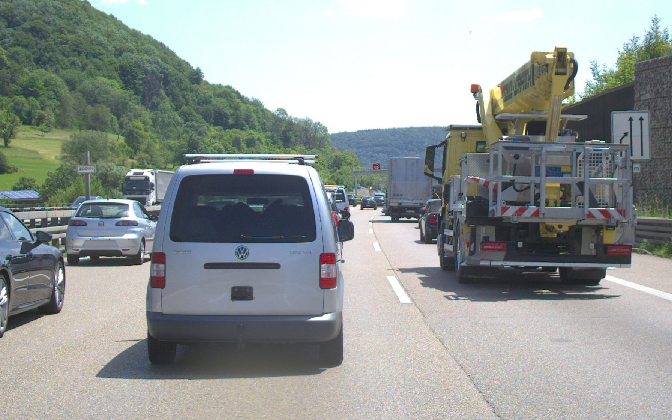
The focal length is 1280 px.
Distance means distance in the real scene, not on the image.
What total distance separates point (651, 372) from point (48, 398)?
202 inches

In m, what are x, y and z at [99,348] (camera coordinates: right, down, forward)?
(-2.35, 1.37, 12.73)

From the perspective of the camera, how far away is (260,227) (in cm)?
1077

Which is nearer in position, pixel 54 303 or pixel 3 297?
pixel 3 297

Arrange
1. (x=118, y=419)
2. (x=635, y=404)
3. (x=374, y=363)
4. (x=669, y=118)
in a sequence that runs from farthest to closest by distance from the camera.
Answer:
(x=669, y=118)
(x=374, y=363)
(x=635, y=404)
(x=118, y=419)

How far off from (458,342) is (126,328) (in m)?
3.92

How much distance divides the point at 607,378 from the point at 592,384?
522 millimetres

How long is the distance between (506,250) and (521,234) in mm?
1843

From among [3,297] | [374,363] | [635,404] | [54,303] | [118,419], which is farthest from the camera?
[54,303]

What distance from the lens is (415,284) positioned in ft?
72.8

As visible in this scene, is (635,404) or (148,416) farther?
(635,404)

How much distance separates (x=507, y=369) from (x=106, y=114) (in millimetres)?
32082

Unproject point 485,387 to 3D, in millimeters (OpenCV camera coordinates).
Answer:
(1190, 1407, 10268)

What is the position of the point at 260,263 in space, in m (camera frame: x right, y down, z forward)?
(-0.62, 0.43, 10.57)

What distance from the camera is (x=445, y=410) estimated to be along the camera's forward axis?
30.3 feet

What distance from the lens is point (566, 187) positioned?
64.9ft

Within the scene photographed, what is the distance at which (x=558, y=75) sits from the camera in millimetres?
19563

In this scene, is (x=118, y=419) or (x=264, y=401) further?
(x=264, y=401)

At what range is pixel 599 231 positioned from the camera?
68.9 feet

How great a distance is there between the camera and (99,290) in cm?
2025

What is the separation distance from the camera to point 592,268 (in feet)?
63.2

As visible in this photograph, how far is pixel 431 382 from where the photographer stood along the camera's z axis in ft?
34.6

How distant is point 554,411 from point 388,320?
6593 mm
